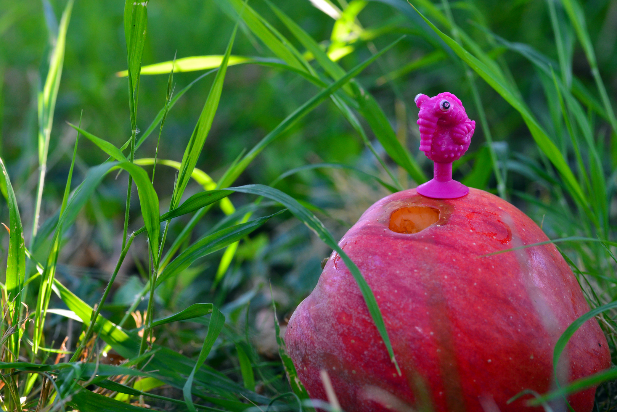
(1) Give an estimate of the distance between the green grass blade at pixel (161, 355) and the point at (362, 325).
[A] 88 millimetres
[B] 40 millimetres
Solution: A
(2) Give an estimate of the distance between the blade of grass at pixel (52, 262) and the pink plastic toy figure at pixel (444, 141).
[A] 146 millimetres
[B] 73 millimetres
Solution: A
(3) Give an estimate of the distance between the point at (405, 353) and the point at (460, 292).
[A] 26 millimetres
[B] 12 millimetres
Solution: A
